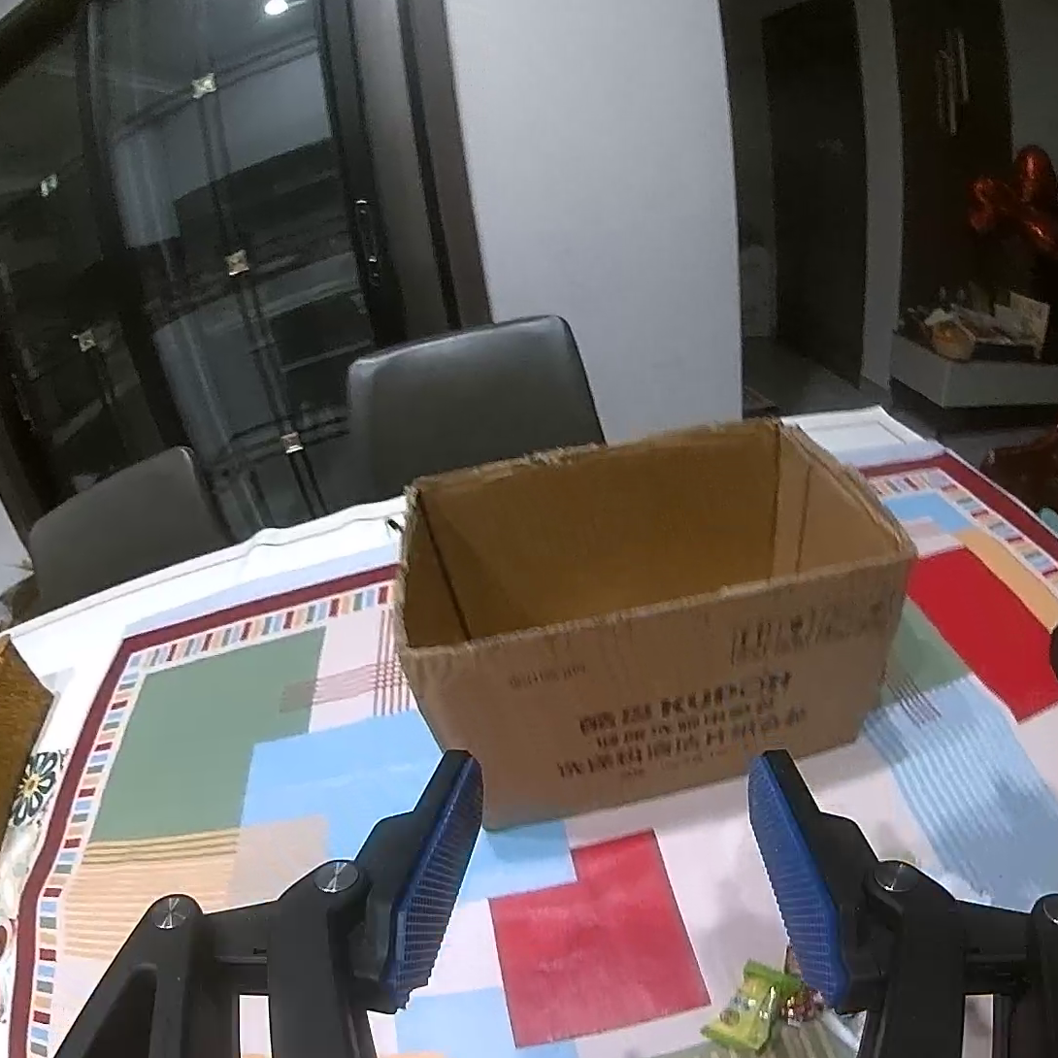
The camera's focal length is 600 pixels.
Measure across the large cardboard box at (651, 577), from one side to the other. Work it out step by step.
Physical span ≈ 19.6 cm
Edges: (625, 444), (693, 783)
Apparent span = sqrt((693 - 625)^2 + (783 - 444)^2) = 346 px
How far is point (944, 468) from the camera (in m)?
0.588
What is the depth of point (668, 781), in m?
0.315
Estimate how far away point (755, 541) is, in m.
0.398
